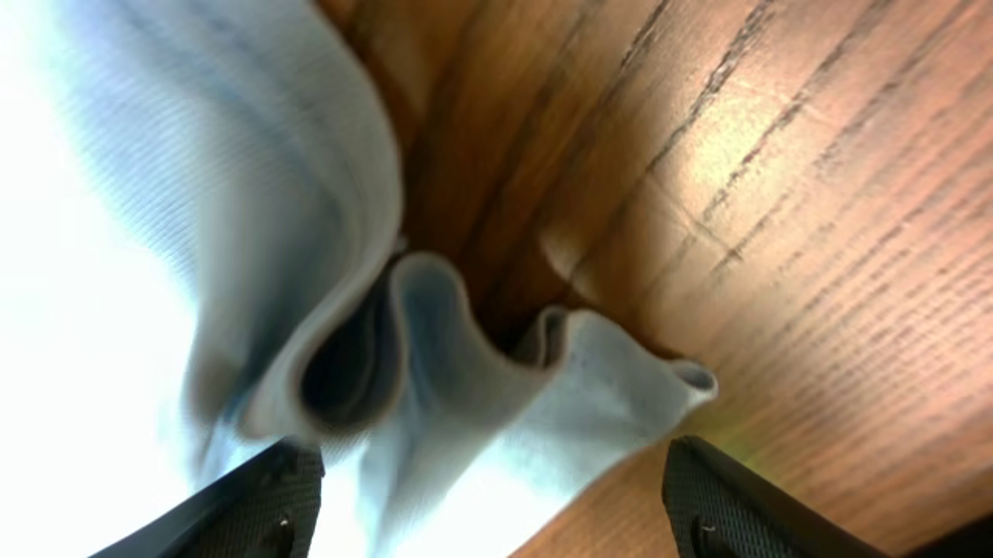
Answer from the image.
Does the fabric near <225, 324> lie on the left-hand or right-hand side of the gripper?
Options: right | left
=> left
